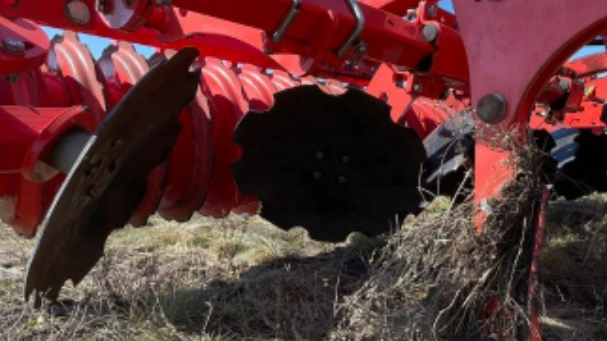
The steel disc blade at [112, 176] — real length? Roughly is fine. Tell me briefly. -> About 0.48 m.
From this vantage point, how far off is the steel disc blade at [112, 176]? Roughly is fine. Tell me briefly. -> Somewhere near 1.01 m.
